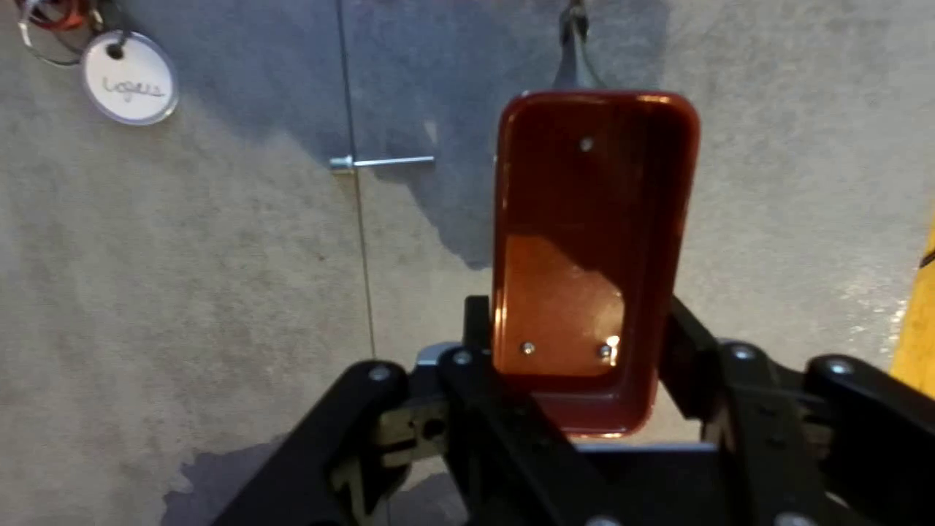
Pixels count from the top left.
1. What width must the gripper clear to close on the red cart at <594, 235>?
0.048 m
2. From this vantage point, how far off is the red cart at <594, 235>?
0.141 m
